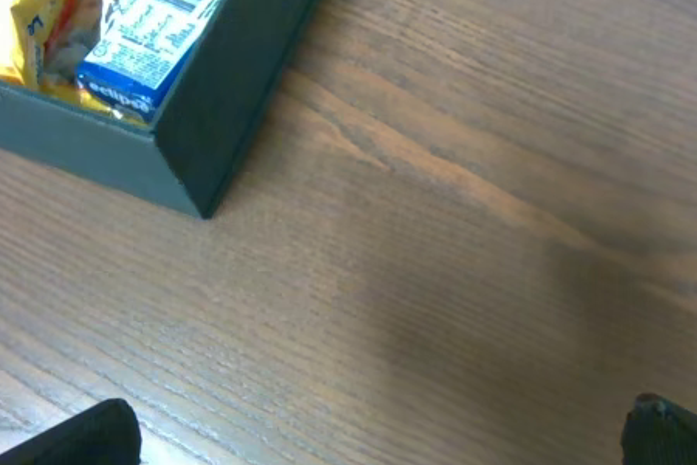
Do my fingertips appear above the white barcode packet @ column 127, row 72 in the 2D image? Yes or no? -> No.
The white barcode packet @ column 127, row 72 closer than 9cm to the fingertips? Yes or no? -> No.
